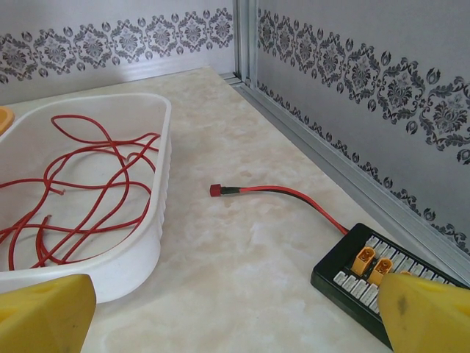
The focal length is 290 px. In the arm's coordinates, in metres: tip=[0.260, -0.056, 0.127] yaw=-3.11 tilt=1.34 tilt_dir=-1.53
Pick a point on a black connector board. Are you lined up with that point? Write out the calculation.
Black connector board: pixel (351, 290)
Spot straight below the gripper: below the image
Gap right in the image ≈ 0.075 m
Gap up in the image ≈ 0.056 m
Image right, in the arm's axes = (cos(yaw), sin(yaw)) = (cos(-3.11), sin(-3.11)) = (-1.000, -0.032)
Image up, in the arm's axes = (-sin(yaw), cos(yaw)) = (0.032, -1.000)
Move = gap right × image right + gap up × image up = 0.075 × (-1.000, -0.032) + 0.056 × (0.032, -1.000) = (-0.073, -0.058) m
Goal = tip + move = (0.260, -0.056) + (-0.073, -0.058) = (0.187, -0.114) m
Length of the move = √((-0.073)² + (-0.058)²) = 0.093 m
Lined up (within 0.02 m)? 0.093 ≥ 0.02, so no
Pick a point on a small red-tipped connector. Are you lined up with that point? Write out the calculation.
Small red-tipped connector: pixel (214, 191)
Spot straight below the gripper: below the image
Gap right in the image ≈ -0.026 m
Gap up in the image ≈ 0.172 m
Image right, in the arm's axes = (cos(yaw), sin(yaw)) = (cos(-3.11), sin(-3.11)) = (-1.000, -0.032)
Image up, in the arm's axes = (-sin(yaw), cos(yaw)) = (0.032, -1.000)
Move = gap right × image right + gap up × image up = -0.026 × (-1.000, -0.032) + 0.172 × (0.032, -1.000) = (0.032, -0.171) m
Goal = tip + move = (0.260, -0.056) + (0.032, -0.171) = (0.292, -0.227) m
Length of the move = √(0.032² + (-0.171)²) = 0.174 m
Lined up (within 0.02 m)? 0.174 ≥ 0.02, so no
